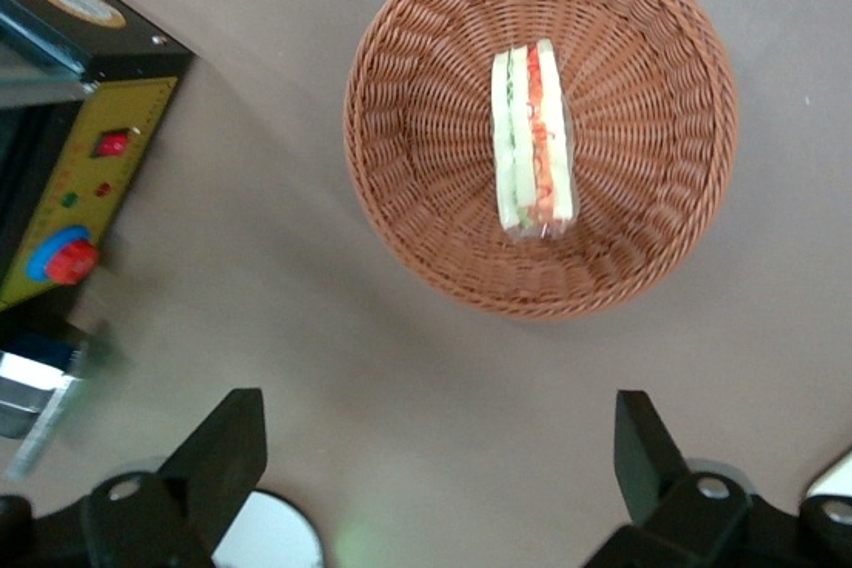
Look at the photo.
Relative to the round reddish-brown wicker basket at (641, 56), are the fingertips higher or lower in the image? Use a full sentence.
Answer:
In the image, the fingertips appear lower than the round reddish-brown wicker basket at (641, 56).
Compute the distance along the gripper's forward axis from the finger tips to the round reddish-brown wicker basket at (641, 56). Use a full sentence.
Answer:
The remaining forward travel before the fingers are even with the round reddish-brown wicker basket at (641, 56) is 12.5 in.
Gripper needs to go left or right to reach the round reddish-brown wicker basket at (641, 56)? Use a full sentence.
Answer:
The lateral correction needed for the round reddish-brown wicker basket at (641, 56) is to the right.
